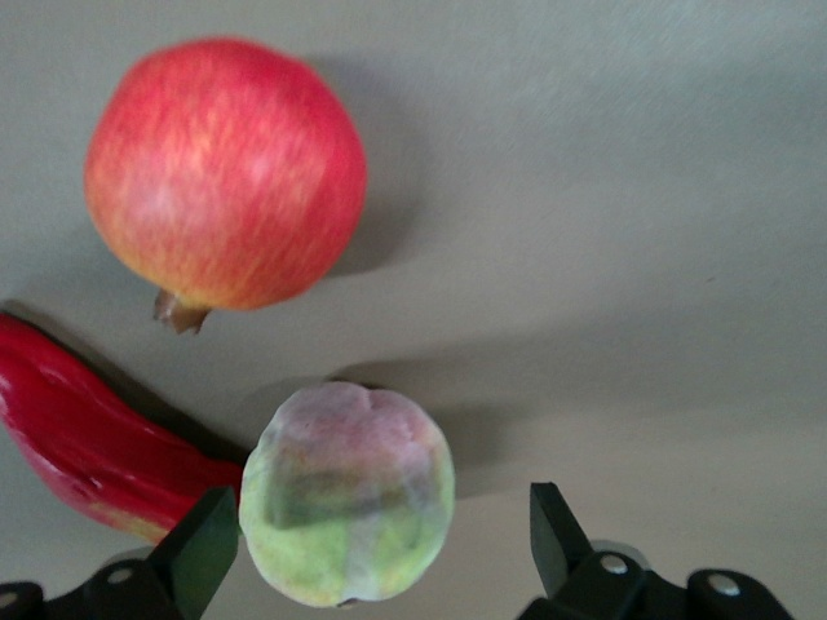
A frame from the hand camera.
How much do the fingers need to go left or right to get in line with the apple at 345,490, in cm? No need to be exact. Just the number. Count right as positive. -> -1
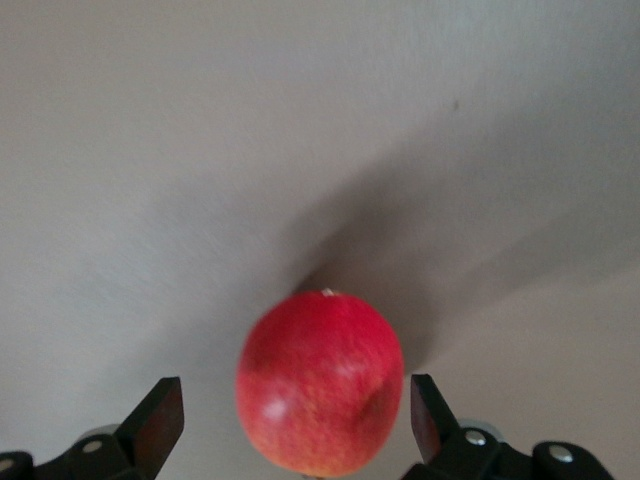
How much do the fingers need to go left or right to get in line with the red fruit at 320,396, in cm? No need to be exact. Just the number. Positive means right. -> 1
